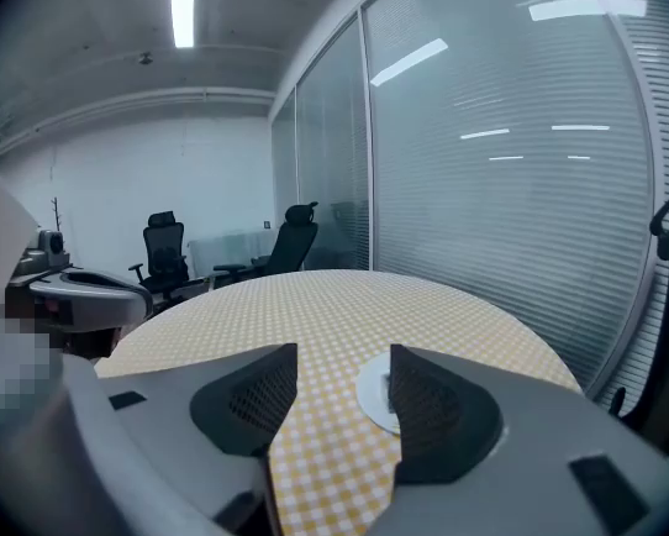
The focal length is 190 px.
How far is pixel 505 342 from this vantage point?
0.290 metres

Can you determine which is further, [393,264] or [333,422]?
[393,264]

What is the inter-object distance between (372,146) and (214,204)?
2426 mm

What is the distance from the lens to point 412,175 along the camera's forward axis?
2.280ft

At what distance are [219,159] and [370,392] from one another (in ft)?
10.155

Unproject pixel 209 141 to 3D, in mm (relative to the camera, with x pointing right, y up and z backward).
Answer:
(-1817, 1773, -2051)

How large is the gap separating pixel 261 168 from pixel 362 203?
218.4cm

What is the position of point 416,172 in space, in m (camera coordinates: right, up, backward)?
(0.340, 0.394, -0.674)

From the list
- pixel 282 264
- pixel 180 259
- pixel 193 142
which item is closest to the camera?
pixel 282 264

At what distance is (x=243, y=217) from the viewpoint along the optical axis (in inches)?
99.07

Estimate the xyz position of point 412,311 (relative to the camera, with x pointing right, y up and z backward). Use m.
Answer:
(0.201, -0.115, -0.455)

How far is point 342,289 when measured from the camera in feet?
2.026

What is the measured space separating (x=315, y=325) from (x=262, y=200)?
261.7cm

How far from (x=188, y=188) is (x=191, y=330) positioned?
2725 mm

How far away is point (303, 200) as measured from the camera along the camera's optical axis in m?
1.713

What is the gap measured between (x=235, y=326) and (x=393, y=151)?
0.913 meters

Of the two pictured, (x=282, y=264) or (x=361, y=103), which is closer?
(x=361, y=103)

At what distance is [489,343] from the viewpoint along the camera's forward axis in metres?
0.298

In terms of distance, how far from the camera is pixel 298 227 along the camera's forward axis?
1.261m

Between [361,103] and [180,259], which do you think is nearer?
[361,103]

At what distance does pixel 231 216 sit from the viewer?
2.448m

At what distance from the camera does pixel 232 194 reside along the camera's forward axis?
237.9 cm

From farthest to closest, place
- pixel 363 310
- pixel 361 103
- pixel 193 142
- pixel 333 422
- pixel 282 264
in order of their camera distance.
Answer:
pixel 193 142, pixel 282 264, pixel 361 103, pixel 363 310, pixel 333 422
